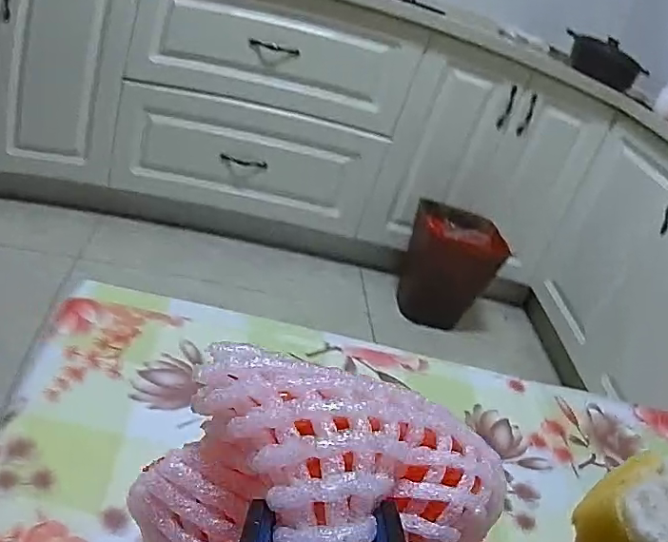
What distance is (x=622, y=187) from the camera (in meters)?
1.457

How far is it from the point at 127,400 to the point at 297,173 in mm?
1321

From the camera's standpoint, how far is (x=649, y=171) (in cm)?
135.3

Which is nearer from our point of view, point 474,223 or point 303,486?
point 303,486

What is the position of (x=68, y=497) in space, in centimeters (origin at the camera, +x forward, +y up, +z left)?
(25.0, -10.6, 13.1)

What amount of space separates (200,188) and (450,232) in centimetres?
68.5

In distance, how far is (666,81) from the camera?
5.282 feet

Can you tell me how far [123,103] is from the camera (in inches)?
56.98

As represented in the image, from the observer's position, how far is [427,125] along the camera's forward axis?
1545mm

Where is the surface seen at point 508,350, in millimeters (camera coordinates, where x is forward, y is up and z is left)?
(1679, -225, -518)

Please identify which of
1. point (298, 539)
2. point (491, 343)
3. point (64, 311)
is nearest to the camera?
point (298, 539)

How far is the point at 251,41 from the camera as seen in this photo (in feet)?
4.581

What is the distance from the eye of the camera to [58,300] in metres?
1.277

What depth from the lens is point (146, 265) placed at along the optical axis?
4.882 feet

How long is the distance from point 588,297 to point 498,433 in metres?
1.268

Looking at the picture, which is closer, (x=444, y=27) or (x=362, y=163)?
(x=444, y=27)

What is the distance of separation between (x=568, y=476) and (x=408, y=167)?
1.307 meters

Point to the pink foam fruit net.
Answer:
(342,453)
